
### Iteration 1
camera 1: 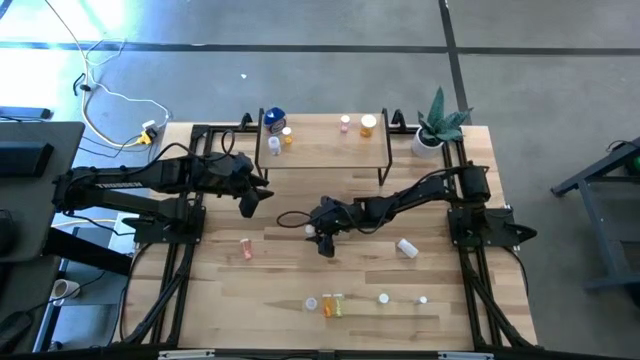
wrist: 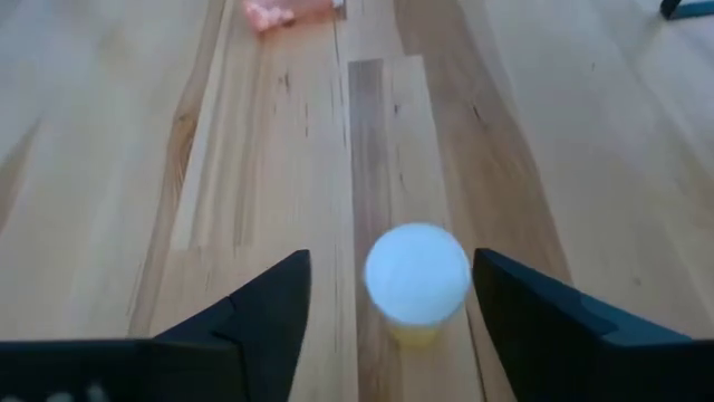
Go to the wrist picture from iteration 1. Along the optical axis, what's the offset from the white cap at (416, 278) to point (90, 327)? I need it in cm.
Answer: The gap is 6.5 cm.
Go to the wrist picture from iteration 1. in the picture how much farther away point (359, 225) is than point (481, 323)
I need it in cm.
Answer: Estimated 2.5 cm.

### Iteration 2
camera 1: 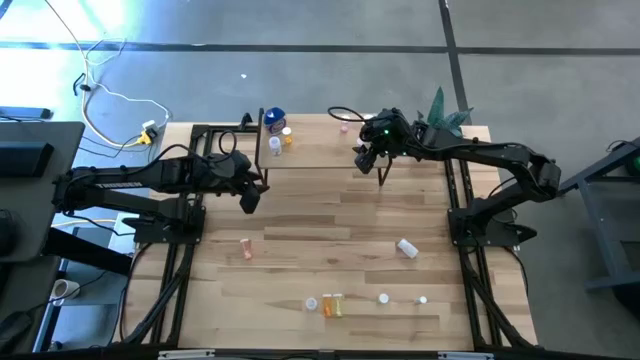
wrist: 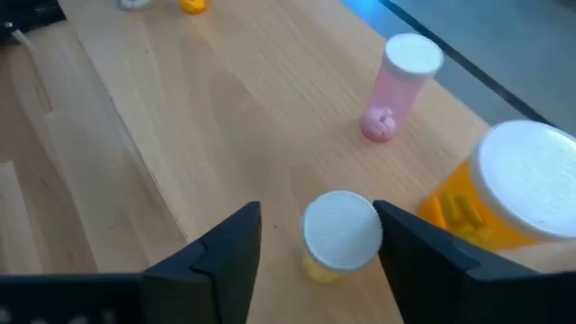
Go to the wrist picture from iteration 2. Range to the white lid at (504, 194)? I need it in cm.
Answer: Around 9.8 cm.
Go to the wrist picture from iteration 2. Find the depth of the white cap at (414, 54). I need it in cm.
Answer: I'd say 13.4 cm.

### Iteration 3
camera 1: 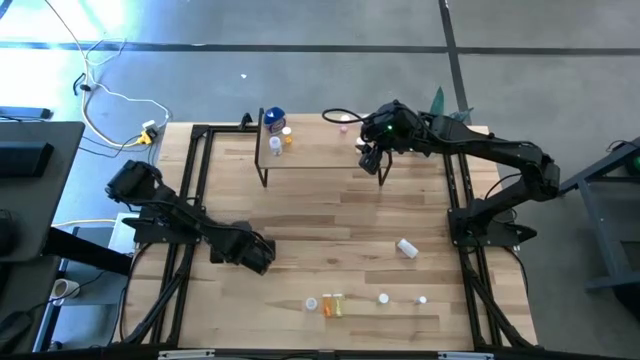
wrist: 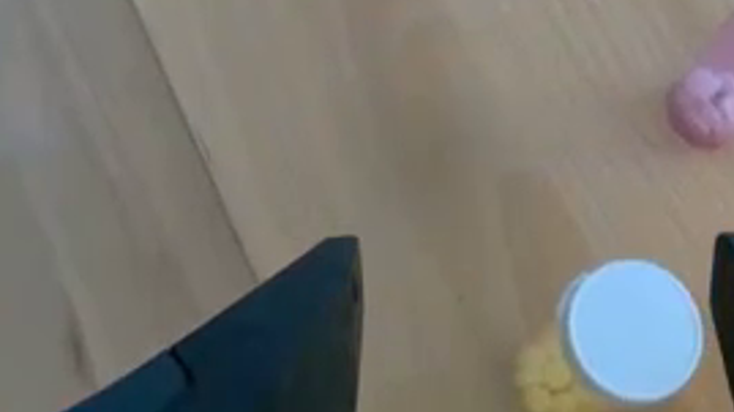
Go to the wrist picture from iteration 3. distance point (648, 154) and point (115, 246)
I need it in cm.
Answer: Roughly 22.7 cm.
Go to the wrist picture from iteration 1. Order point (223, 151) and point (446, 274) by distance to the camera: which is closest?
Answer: Point (446, 274) is nearer the lens.
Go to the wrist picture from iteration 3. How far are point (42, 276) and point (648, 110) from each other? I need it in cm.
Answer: It comes to 24.9 cm.
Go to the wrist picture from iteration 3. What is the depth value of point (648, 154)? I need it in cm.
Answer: Maybe 24.2 cm.
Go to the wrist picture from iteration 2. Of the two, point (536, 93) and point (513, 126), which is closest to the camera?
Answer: Point (513, 126) is closer to the camera.
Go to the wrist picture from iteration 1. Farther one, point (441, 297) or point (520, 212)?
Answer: Point (520, 212), by depth.
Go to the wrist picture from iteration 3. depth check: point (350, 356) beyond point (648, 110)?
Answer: No
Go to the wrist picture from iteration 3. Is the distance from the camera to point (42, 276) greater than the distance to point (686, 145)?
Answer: Yes
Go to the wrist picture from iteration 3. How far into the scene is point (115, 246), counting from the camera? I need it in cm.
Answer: The depth is 37.7 cm.
